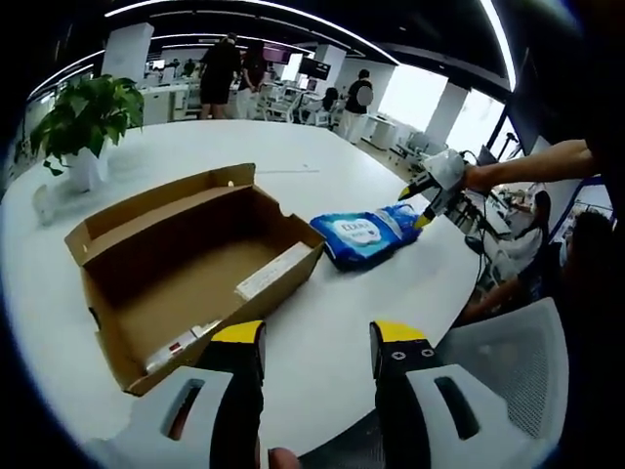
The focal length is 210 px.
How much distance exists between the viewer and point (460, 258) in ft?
1.720

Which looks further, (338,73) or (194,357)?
(338,73)

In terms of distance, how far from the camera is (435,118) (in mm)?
3881

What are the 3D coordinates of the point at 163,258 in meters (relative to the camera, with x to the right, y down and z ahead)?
(-0.221, 0.036, 0.227)

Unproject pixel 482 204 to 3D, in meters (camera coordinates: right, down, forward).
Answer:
(0.748, -0.131, 0.727)

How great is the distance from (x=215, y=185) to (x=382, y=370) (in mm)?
429

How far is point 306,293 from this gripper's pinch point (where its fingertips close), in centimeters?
18.2

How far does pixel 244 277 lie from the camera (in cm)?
28.2

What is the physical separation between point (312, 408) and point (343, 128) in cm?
397.6

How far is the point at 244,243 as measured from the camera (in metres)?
0.330

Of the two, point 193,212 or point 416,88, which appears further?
point 416,88

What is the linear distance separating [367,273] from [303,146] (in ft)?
2.063

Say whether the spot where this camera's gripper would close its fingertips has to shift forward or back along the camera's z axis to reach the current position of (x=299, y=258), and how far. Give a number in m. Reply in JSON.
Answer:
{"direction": "forward", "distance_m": 0.137}

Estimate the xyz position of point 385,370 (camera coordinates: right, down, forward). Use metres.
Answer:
(0.025, 0.053, 0.064)

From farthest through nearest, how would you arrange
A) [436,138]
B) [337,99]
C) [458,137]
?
[436,138], [458,137], [337,99]

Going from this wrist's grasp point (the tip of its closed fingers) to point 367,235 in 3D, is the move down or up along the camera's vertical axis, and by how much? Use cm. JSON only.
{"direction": "up", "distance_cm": 4.5}

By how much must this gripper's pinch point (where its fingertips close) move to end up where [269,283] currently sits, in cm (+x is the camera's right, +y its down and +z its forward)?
(-5.4, 0.5, 9.4)

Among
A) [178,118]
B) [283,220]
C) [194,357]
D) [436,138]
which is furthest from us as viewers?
[436,138]

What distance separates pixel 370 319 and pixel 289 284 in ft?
0.467

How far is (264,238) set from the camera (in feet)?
1.118

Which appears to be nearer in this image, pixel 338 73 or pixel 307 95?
pixel 307 95

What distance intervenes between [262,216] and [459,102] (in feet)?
17.736

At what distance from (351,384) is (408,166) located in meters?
4.549

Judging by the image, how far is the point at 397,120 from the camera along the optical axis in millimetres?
4564

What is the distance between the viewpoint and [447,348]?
28.2 centimetres

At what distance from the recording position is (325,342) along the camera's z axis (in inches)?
9.83

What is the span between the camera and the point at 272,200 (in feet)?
0.965
